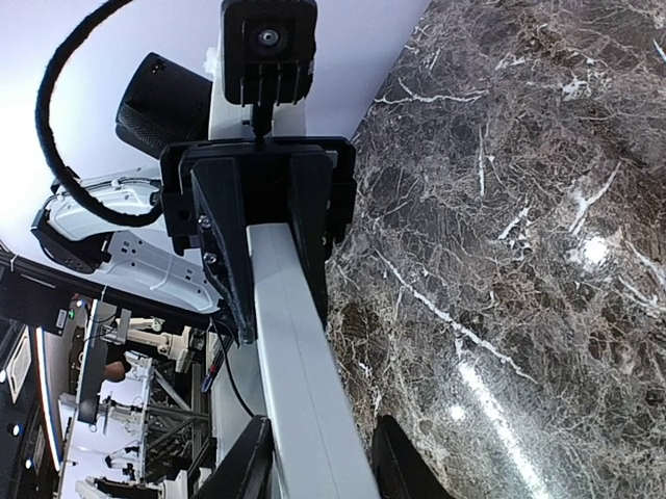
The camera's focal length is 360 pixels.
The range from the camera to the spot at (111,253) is 418 millimetres.
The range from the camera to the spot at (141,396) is 3222 millimetres.
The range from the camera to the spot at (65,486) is 2091 millimetres.
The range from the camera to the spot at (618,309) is 181 millimetres.
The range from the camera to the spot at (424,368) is 329 millimetres.
